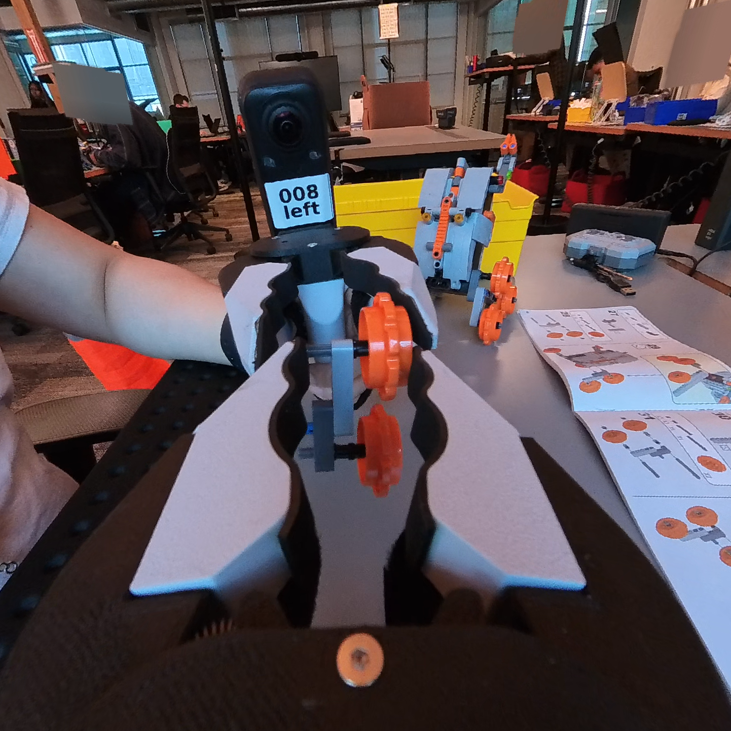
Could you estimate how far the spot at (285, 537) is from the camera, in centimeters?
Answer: About 6.9 centimeters
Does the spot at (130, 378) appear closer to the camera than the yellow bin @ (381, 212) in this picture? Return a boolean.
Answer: False
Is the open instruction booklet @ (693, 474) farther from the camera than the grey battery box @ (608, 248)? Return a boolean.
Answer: False
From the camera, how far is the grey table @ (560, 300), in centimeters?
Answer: About 47.6 centimeters
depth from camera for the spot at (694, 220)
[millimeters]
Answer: About 2683 millimeters
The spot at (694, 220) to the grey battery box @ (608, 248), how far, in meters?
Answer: About 2.956 meters
